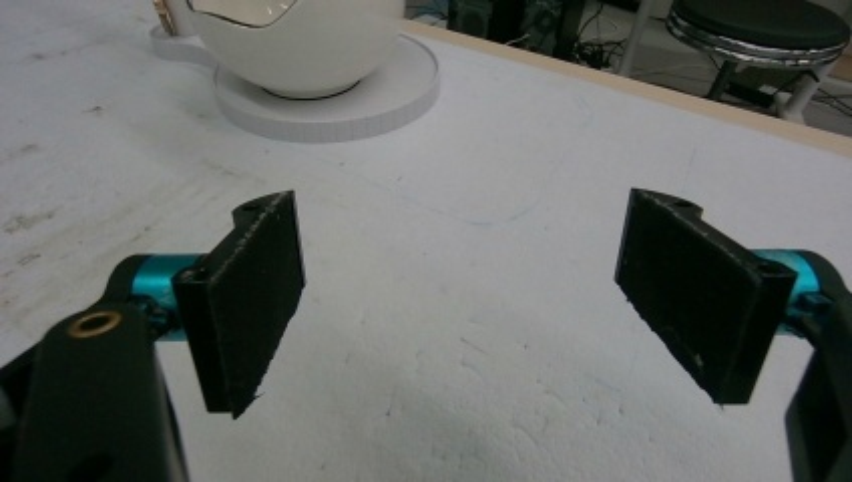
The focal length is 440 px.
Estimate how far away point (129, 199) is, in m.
0.229
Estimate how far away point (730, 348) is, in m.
0.077
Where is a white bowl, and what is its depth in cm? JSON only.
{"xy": [302, 47], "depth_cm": 24.3}
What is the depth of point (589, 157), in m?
0.279
